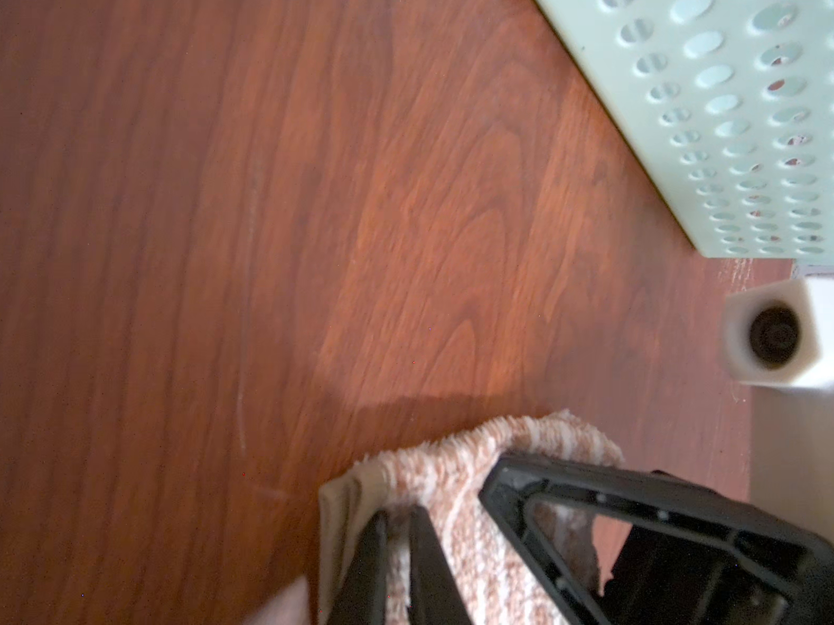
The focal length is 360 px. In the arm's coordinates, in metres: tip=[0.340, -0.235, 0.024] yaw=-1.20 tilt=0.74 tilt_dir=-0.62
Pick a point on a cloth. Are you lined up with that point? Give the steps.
Cloth: pixel (434, 476)
Where the gripper would land if it went straight down: (383, 498)
Error right in the picture: about 0.013 m
Error up in the picture: about 0.006 m
Picture right, in the arm's axes = (cos(yaw), sin(yaw)) = (cos(-1.20), sin(-1.20)) = (0.362, -0.932)
Picture up, in the arm's axes = (-sin(yaw), cos(yaw)) = (0.932, 0.362)
Move = error right * picture right + error up * picture up = 0.013 * (0.362, -0.932) + 0.006 * (0.932, 0.362) = (0.010, -0.010) m
Target = tip + move = (0.340, -0.235) + (0.010, -0.010) = (0.350, -0.245) m
Distance to move = sqrt(0.010^2 + (-0.010)^2) = 0.014 m
Lined up (within 0.02 m)? 0.014 < 0.02, so yes
